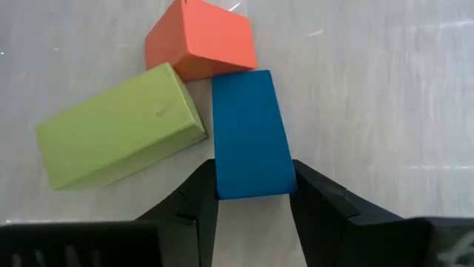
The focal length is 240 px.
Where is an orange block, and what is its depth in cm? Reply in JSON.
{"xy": [200, 38], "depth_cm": 10.7}
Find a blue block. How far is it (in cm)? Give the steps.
Position in the image: (254, 163)
Edges: (215, 138), (283, 131)
Span in the image = sqrt((283 - 215)**2 + (138 - 131)**2) = 68 px
Physical span ~ 2.9 cm
Depth = focal length * physical span / span in the image = 240 * 2.9 / 68 = 10.2 cm
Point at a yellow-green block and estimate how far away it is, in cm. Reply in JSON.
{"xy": [109, 136], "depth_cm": 9.6}
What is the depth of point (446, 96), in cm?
11.9
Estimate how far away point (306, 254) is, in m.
0.085
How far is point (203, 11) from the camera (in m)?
0.112
